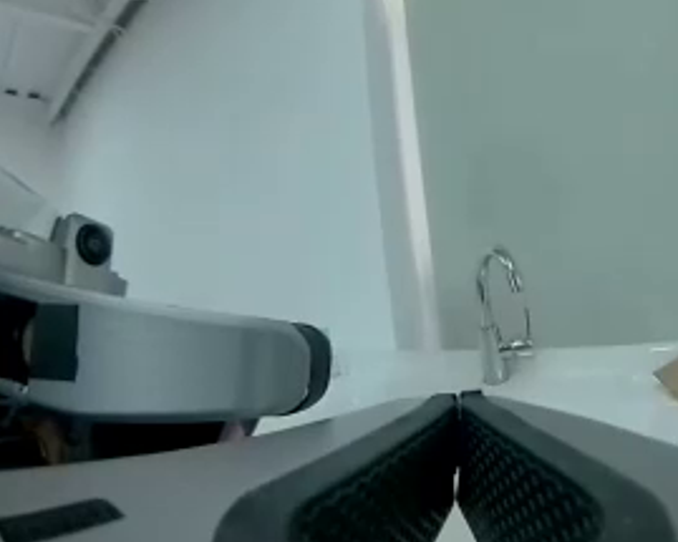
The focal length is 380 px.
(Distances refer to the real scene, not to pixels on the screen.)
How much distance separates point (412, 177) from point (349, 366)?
1.697 ft

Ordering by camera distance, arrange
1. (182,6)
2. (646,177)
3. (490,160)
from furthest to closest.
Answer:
(182,6) → (490,160) → (646,177)

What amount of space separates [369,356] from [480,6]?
979 millimetres

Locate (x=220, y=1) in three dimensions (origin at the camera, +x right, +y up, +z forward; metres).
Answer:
(-0.565, 1.086, 1.394)

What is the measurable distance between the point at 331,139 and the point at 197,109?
2.680 feet

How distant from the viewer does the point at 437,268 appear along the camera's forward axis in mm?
1000

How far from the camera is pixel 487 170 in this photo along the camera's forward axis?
2.851 feet

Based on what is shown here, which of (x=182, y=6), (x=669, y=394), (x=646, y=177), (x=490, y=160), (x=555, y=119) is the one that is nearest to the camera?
(x=669, y=394)

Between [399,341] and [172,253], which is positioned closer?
[399,341]

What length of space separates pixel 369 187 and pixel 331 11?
21.97 inches

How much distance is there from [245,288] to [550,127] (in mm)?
1051

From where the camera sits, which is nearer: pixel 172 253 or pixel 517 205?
pixel 517 205

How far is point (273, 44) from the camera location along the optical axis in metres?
1.146

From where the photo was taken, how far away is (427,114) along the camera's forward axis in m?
0.969

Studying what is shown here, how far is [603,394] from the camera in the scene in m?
0.510

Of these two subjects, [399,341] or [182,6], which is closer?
[399,341]

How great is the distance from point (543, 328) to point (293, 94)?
0.957m

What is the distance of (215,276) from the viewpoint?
4.752ft

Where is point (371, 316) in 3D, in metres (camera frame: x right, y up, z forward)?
(0.078, -0.112, 0.943)

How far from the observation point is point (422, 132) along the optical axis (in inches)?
38.84

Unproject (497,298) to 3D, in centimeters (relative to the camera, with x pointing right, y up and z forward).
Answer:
(32.4, -6.6, 74.3)

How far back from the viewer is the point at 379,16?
942 mm

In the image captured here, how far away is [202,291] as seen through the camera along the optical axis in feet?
5.007
